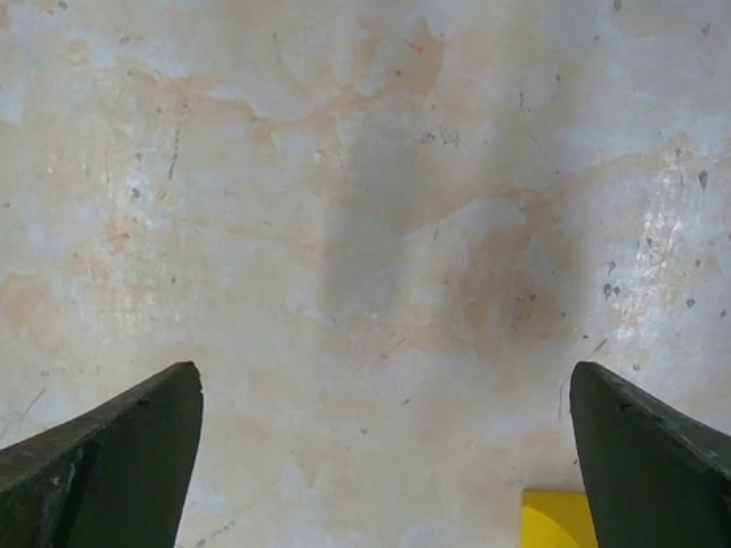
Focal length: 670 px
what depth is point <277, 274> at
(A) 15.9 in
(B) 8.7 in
(B)
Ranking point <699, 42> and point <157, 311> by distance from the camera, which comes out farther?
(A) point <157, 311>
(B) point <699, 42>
(A)
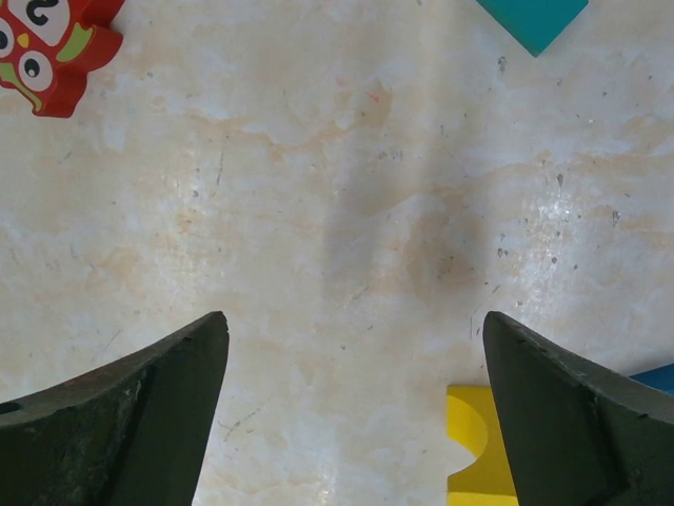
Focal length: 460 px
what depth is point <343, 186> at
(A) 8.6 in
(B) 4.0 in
(A)
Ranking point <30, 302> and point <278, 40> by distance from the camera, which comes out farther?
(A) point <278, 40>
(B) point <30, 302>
(B)
